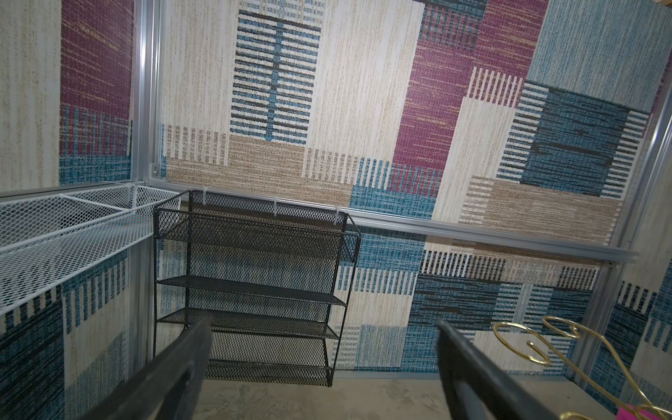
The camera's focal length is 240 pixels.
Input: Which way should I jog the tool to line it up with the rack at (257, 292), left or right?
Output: left
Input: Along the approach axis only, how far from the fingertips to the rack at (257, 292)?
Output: about 29.0 cm
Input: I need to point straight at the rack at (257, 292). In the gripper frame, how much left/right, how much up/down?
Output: left by 13.7 cm; down by 27.9 cm
